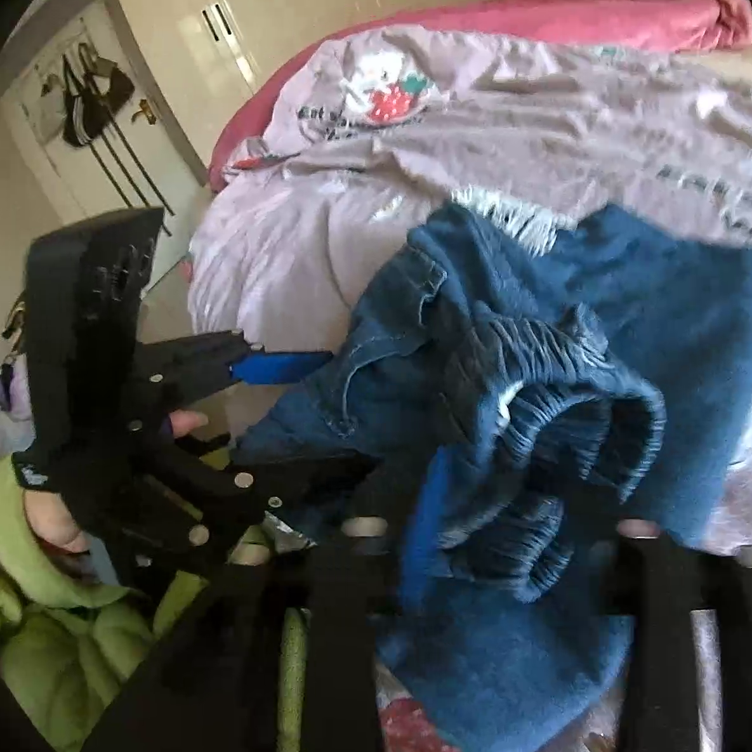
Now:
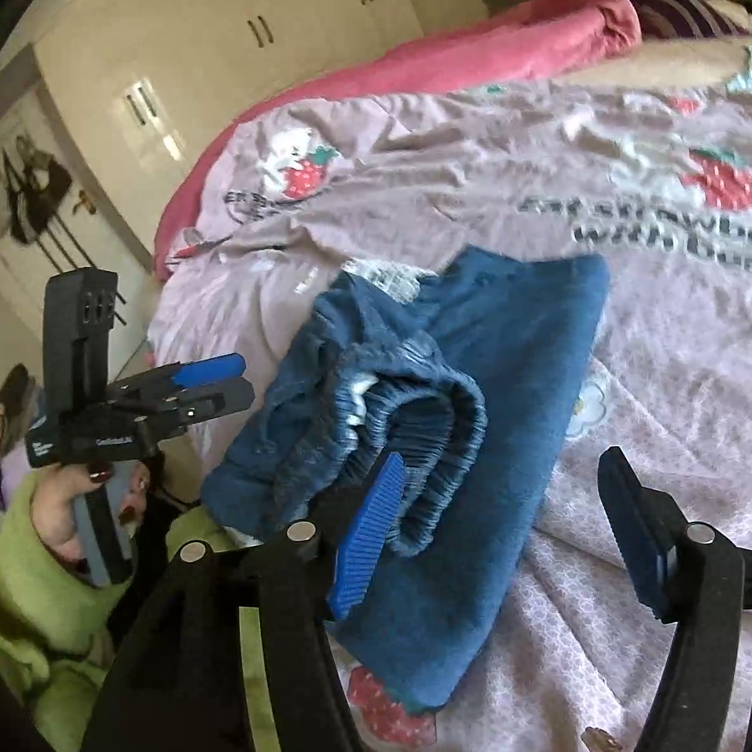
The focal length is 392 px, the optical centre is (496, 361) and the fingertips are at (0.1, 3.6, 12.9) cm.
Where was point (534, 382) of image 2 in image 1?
[708, 395]
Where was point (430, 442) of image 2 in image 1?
[573, 456]
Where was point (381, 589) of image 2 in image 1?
[473, 628]
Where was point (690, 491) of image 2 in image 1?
out of view
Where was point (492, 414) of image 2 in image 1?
[665, 435]
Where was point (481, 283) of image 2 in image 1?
[633, 252]
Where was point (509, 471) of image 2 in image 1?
[663, 501]
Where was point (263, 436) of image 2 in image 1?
[342, 407]
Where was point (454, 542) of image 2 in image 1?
[582, 581]
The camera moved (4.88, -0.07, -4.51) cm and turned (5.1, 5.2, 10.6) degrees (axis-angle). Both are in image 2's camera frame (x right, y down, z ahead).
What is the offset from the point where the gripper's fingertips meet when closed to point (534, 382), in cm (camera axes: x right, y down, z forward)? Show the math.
Match in image 1: (708, 395)
Lens distortion: too large to triangulate
Estimated depth ≈ 17.4 cm
Right of the camera = (x - centre x) · depth / focal length = (534 - 496) · 17.4 / 392 = 1.7 cm
Down from the camera = (y - centre y) · depth / focal length = (382 - 361) · 17.4 / 392 = 0.9 cm
From the fingertips = (right, down, depth) - fingertips = (1.7, 0.9, 17.4) - (0.1, 3.6, 12.9) = (1.6, -2.7, 4.5) cm
Between the fingers? no
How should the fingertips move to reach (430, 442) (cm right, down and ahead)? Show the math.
Match in image 1: (573, 456)
Lens distortion: small
Without the rotation = (573, 456) rotated by (-5.1, -5.2, -10.6) degrees = (558, 479)
Shift in x = 558 - 430 = 128 px
Pixels from centre = 558 - 496 = 62 px
Depth = (focal length · move right - pixels from centre · move ahead) / shift = (392 · 4.88 - 62 · (-4.51)) / 128 = (1912.96 - (-279.62)) / 128 = 2192.58 / 128 = 17.1 cm
Right of the camera ≈ -3.0 cm
Down from the camera ≈ 3.7 cm
From the fingertips = (right, down, depth) - fingertips = (-3.0, 3.7, 17.1) - (0.1, 3.6, 12.9) = (-3.1, 0.1, 4.2) cm
Between the fingers? no
